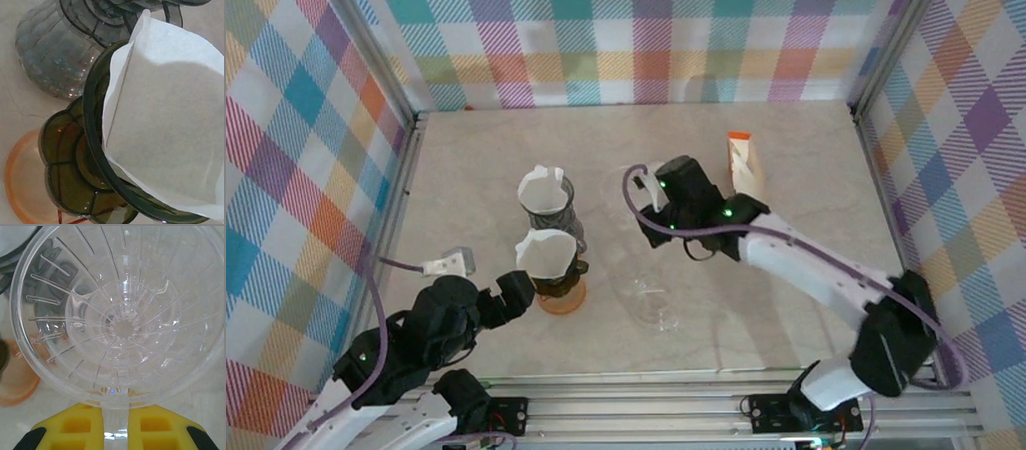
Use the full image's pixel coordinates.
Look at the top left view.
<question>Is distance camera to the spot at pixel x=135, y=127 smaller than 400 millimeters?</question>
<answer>yep</answer>
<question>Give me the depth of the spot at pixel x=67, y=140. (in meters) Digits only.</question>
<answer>0.223</answer>
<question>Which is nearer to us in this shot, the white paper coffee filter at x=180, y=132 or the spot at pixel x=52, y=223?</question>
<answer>white paper coffee filter at x=180, y=132</answer>
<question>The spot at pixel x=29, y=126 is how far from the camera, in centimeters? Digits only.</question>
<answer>31.1</answer>
